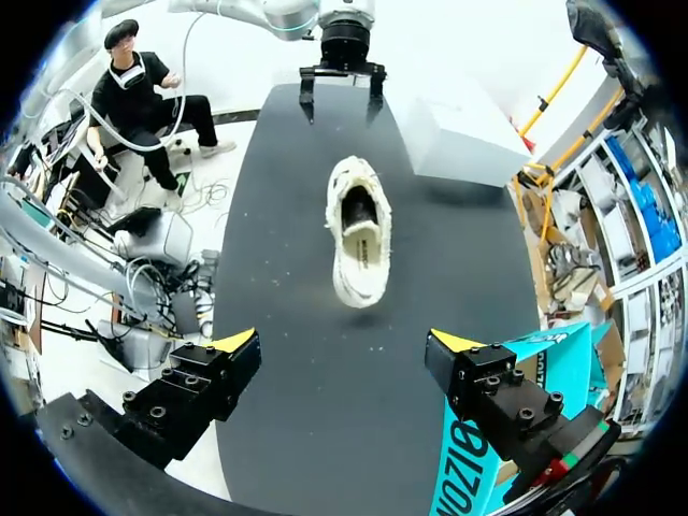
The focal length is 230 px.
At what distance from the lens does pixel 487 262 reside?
408 mm

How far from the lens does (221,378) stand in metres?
0.065

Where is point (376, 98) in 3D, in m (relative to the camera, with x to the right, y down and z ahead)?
(0.053, -0.249, 0.297)

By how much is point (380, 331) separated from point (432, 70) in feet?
2.419

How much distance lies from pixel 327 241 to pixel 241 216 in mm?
165

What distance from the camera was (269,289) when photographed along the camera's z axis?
34.1 centimetres

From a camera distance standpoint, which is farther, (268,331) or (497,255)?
(497,255)

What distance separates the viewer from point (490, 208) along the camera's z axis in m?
0.464

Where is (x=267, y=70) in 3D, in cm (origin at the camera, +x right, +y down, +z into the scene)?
(-54.3, -130.8, 114.9)

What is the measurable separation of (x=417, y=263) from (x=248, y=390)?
353 mm

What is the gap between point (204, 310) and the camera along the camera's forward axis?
2.929 feet

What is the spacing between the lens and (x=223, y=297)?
32.7 centimetres

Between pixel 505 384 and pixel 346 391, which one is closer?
pixel 505 384

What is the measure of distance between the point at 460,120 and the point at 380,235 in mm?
339

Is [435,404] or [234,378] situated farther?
[435,404]

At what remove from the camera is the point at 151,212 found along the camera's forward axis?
727mm

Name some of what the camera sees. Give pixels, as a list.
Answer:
- teal shoebox (460, 460)
- shoe (359, 231)

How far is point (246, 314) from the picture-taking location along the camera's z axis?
323mm
